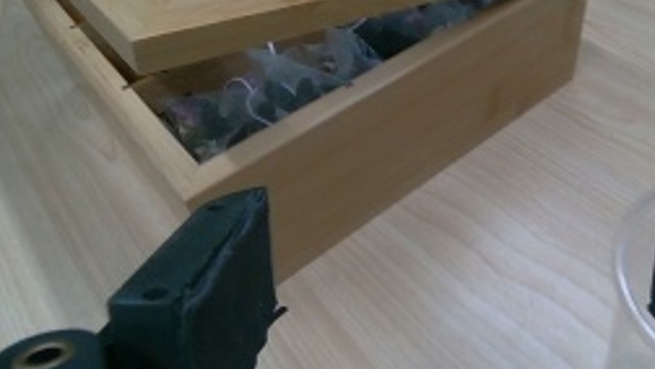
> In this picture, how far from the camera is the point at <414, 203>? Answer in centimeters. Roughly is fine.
28 centimeters.
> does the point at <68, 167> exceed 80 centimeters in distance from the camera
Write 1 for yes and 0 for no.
0
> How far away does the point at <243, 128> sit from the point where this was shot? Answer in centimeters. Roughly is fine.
24 centimeters.
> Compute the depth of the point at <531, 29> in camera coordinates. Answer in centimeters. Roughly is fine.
About 27 centimeters from the camera.
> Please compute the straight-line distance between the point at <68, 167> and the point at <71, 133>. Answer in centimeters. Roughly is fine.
Somewhere around 3 centimeters.
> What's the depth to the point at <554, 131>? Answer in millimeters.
298 millimeters, roughly.
